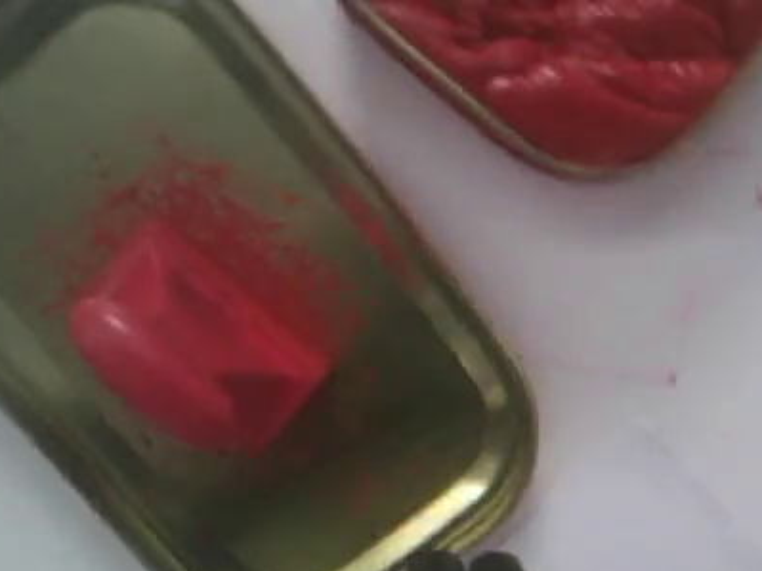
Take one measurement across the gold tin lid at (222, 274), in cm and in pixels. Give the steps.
Physical span ≈ 9.0 cm
Opposite edges: (29, 436), (362, 158)
Span in pixels = √((362 − 29)² + (436 − 158)²) = 434 px
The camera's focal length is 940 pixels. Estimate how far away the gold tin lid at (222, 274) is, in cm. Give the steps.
Distance = focal length × physical span / span in pixels = 940 × 9.0 / 434 = 19.5 cm
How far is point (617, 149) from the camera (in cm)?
18.2
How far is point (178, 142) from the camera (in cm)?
19.0
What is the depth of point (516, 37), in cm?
18.2
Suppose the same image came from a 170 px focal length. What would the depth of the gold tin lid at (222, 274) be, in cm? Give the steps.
Distance = focal length × physical span / span in pixels = 170 × 9.0 / 434 = 3.5 cm
